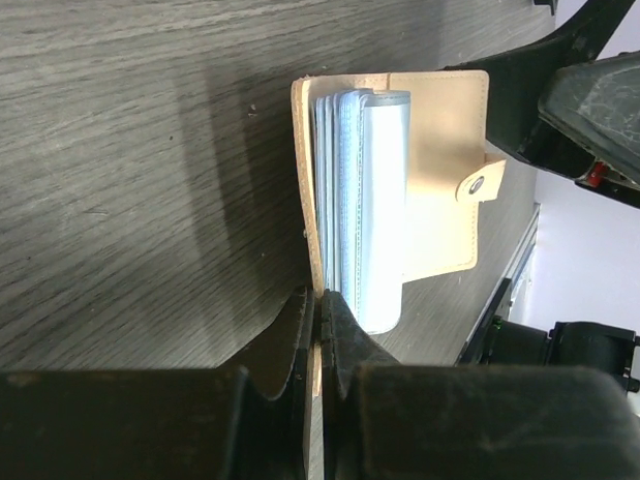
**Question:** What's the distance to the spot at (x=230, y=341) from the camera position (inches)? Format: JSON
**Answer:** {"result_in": 6.3}

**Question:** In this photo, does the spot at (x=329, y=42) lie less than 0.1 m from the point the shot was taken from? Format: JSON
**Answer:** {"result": false}

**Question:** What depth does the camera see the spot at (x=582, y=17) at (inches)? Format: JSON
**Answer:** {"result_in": 9.0}

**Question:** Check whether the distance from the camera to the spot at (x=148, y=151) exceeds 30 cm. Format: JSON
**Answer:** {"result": false}

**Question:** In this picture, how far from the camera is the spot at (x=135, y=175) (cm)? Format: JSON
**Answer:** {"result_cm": 11.7}

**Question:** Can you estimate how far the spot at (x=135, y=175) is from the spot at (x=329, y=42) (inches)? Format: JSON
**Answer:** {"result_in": 3.9}

